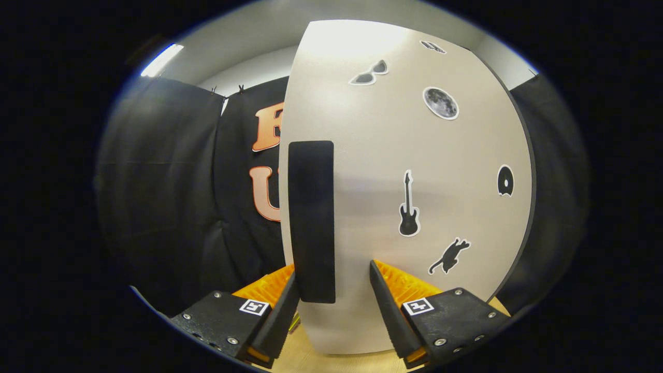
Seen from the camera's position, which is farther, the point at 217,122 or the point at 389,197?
the point at 217,122

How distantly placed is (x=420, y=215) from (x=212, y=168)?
101.1 cm

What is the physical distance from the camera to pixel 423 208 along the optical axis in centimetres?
13.9

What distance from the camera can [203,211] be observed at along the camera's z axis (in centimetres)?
70.5

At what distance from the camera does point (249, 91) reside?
77.9 centimetres

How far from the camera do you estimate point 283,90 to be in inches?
29.23

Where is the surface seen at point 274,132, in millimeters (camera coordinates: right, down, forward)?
(-309, -348, 763)

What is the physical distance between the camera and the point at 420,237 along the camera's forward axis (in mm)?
140

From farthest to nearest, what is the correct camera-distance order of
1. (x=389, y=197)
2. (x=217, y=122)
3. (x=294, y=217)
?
(x=217, y=122), (x=389, y=197), (x=294, y=217)

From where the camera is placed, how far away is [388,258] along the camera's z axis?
14.1 centimetres

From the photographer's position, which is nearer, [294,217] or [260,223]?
[294,217]

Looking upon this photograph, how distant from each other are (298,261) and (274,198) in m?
0.725

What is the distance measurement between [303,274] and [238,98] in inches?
46.79

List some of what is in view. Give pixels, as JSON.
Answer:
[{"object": "cat", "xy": [449, 256]}, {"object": "guitar", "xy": [408, 207]}, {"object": "moon", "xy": [441, 102]}, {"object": "dark vertical handle", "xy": [311, 220]}]

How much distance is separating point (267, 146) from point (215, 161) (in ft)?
1.127

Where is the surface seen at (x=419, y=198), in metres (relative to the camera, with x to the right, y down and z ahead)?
(0.075, 0.005, 0.139)

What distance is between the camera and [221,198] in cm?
78.0

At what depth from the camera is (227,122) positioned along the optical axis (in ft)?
2.582
